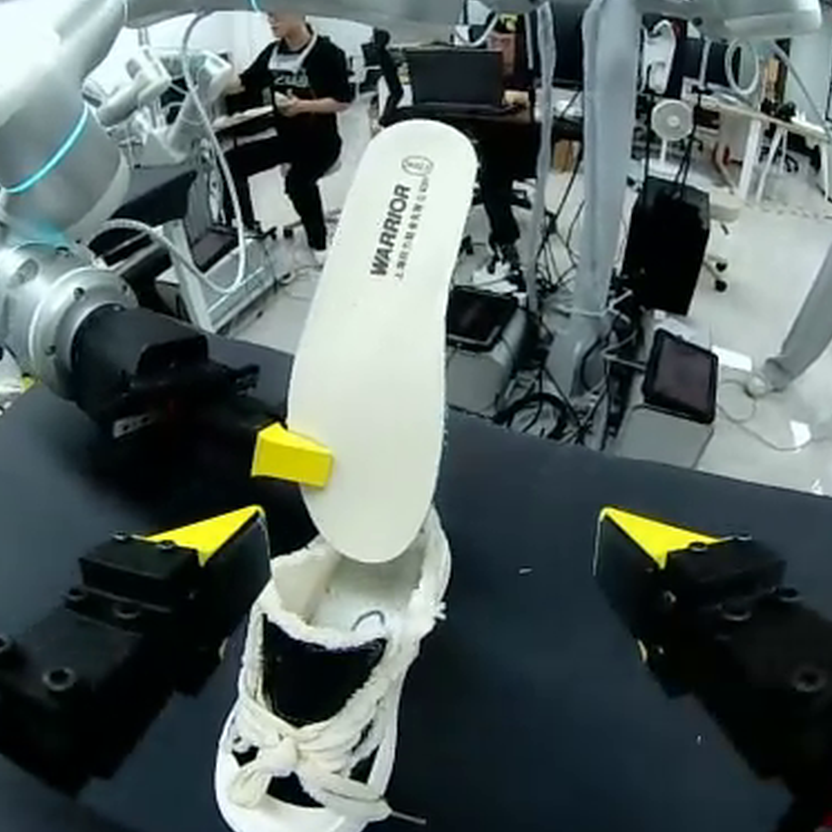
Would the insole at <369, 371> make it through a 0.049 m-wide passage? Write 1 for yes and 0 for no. 0
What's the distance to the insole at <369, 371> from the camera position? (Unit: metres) 0.237 m.
